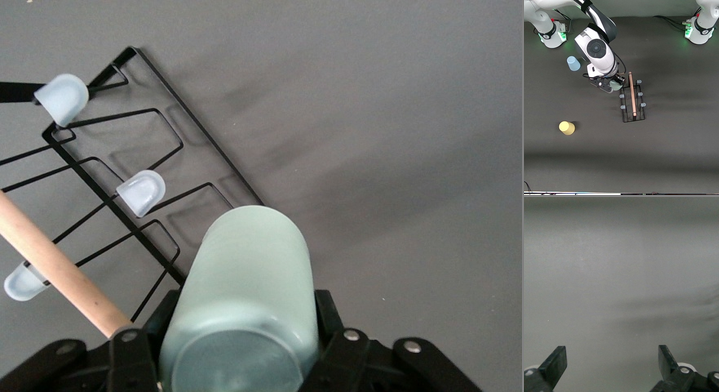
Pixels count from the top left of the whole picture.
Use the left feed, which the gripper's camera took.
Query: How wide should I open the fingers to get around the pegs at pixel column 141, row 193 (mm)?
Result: 25 millimeters
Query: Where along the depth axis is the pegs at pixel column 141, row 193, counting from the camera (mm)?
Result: 173 millimeters
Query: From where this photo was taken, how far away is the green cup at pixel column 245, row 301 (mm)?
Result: 105 millimeters
